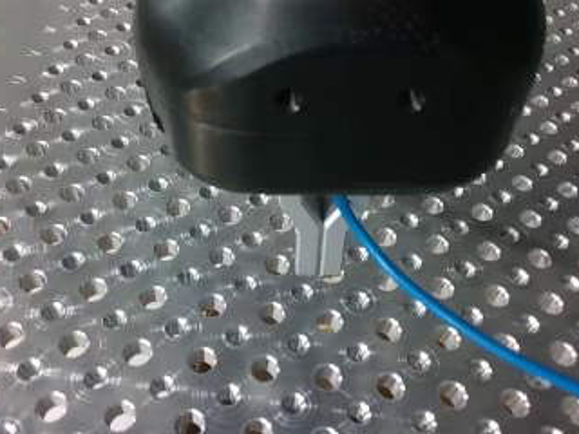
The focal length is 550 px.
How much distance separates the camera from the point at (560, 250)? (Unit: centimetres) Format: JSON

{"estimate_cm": 22}

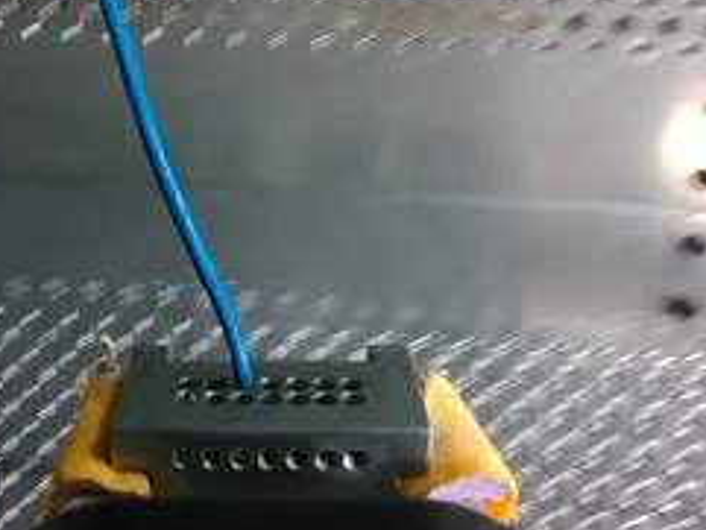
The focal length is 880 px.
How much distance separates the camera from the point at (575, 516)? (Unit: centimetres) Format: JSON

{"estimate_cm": 46}

